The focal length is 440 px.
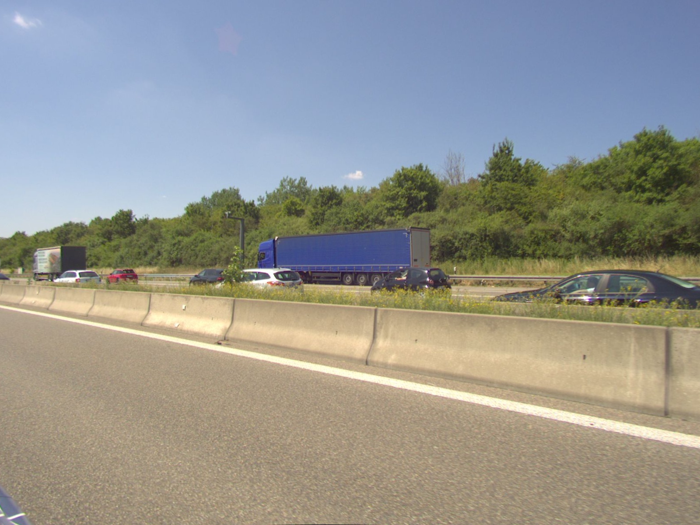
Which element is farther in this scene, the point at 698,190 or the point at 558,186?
the point at 558,186

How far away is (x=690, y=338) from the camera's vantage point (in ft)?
14.3

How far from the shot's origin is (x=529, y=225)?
118 ft

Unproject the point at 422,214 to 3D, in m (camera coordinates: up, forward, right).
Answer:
(4.81, 44.96, 7.33)

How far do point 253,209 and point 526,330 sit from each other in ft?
200

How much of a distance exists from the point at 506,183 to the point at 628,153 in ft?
32.1

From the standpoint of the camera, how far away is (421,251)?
30.3 metres

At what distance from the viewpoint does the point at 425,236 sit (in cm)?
3071

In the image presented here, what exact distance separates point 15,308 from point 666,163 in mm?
40894

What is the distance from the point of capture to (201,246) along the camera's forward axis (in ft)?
206

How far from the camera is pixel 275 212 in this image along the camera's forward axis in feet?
218

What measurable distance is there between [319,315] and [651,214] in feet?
109

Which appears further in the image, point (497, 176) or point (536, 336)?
point (497, 176)

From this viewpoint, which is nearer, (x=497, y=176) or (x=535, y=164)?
(x=497, y=176)

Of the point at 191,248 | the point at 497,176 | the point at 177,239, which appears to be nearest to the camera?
the point at 497,176

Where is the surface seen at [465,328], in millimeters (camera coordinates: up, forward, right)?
(-823, 5693, 1478)

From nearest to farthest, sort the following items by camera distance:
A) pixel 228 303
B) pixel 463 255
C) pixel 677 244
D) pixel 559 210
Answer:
pixel 228 303, pixel 677 244, pixel 559 210, pixel 463 255

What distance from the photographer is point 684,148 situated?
119 ft

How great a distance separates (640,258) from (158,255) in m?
64.8

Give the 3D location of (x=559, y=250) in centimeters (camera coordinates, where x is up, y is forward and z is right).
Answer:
(93, 3442, 1601)

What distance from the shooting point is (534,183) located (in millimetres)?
40897

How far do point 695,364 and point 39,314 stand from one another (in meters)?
16.8

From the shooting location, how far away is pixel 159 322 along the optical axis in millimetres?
10202
